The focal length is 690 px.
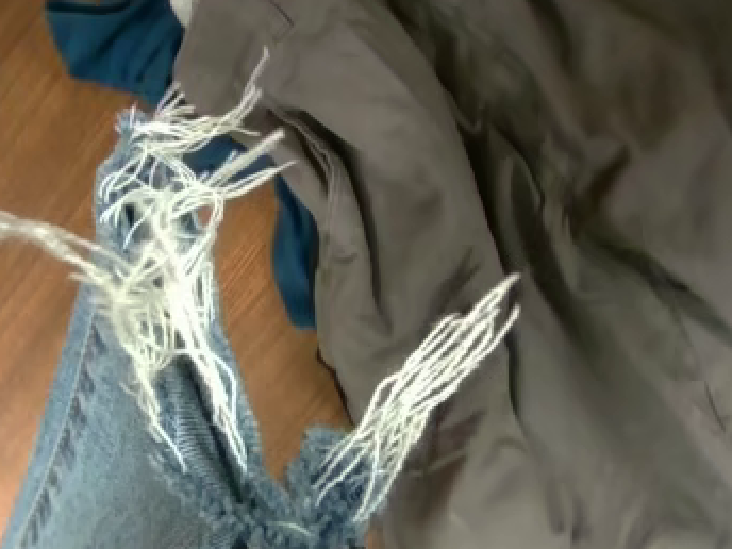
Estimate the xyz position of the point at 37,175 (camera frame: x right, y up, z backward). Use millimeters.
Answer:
(-238, 72, -477)

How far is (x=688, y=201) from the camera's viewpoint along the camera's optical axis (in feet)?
1.189

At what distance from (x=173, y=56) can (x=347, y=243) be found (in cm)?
16.7

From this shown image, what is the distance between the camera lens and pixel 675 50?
0.388m

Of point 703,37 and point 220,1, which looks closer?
point 220,1

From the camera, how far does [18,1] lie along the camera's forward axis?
486mm

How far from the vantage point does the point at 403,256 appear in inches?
14.89

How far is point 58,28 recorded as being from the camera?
1.369ft

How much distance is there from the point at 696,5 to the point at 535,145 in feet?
0.384

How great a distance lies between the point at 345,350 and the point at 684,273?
0.585ft

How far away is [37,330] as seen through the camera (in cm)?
47.0

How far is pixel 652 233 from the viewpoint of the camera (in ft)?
1.183

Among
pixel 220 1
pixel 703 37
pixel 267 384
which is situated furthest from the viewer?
pixel 267 384

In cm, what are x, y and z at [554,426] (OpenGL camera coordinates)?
(10.8, -8.8, -41.2)

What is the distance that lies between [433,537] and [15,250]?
1.131 feet

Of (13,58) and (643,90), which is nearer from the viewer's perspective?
(643,90)

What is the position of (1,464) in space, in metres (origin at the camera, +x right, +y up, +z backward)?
(-0.262, -0.137, -0.467)

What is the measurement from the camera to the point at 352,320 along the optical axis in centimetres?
39.0

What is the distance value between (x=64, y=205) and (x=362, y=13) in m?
0.254

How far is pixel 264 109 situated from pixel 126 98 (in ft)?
0.411

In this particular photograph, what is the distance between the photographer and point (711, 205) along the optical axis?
36.3 centimetres

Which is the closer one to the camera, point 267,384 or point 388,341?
point 388,341

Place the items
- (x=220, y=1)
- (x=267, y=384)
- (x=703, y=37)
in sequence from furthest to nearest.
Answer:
(x=267, y=384), (x=703, y=37), (x=220, y=1)
